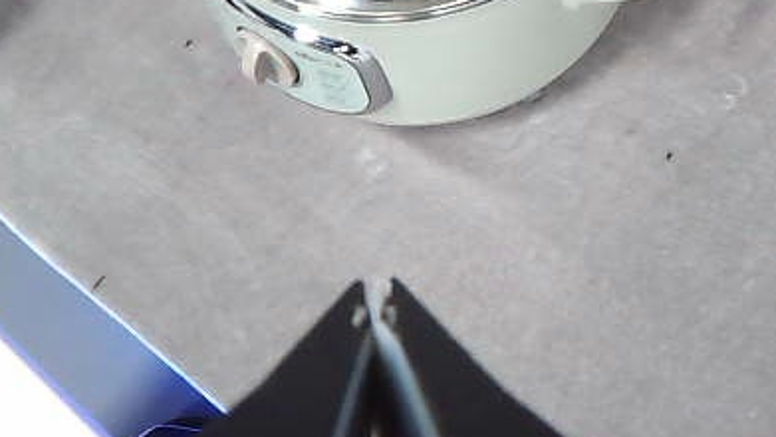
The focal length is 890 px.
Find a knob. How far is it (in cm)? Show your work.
Location: (266, 64)
Endpoints: (236, 40), (291, 86)
Span in the image = √((291 − 236)² + (86 − 40)²) = 72 px
True span ≈ 3.6 cm
Distance = focal length × true span ÷ span in the image = 890 × 3.6 ÷ 72 = 44.5 cm
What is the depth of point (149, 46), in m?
0.574
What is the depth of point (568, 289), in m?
0.473
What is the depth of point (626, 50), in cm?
52.2
